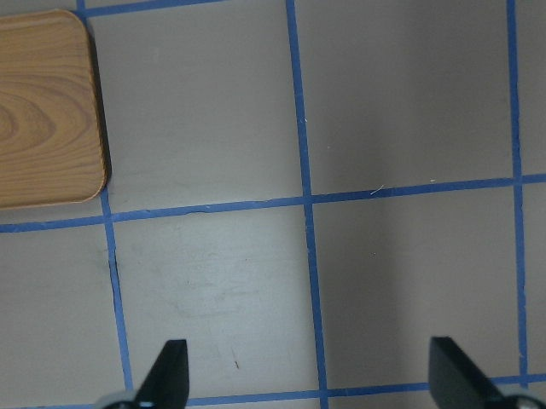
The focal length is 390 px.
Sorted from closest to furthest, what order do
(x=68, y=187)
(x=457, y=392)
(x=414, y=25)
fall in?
(x=457, y=392) → (x=414, y=25) → (x=68, y=187)

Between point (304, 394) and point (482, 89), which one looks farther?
point (304, 394)

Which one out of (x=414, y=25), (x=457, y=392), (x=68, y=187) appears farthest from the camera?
(x=68, y=187)

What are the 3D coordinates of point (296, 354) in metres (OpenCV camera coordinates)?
(0.024, 0.185, 0.481)

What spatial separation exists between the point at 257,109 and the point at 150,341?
0.31m

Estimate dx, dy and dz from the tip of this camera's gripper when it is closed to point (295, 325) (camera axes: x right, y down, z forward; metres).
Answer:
(0.011, 0.090, 0.318)

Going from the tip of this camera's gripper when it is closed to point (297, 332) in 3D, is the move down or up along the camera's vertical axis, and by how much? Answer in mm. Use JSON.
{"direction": "down", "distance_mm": 98}

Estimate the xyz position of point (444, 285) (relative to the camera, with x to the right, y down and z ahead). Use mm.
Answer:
(198, 96, 466)

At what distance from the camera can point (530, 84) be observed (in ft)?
1.45

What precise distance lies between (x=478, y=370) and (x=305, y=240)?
348 mm

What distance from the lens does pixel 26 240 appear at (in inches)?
19.02

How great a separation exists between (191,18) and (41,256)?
0.34 meters

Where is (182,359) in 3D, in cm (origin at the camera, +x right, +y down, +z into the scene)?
(-3.3, 5.4, 13.7)

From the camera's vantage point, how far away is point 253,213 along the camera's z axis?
0.47m

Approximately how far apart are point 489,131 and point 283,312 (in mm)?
318

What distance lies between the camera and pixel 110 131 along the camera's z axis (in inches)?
18.37

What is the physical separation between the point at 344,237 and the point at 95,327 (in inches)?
12.83

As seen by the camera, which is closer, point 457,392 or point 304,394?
point 457,392

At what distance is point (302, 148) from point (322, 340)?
0.23m

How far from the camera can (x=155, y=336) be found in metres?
0.49

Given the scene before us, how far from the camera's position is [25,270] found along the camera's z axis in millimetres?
487

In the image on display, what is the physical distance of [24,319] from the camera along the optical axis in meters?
0.49

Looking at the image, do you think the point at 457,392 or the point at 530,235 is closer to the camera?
the point at 457,392

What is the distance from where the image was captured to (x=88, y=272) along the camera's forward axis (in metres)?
0.48

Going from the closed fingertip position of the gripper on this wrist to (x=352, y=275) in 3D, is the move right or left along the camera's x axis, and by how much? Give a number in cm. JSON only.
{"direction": "right", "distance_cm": 7.9}

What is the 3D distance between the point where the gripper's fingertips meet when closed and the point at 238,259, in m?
0.32

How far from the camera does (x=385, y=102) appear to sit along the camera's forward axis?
0.45 meters
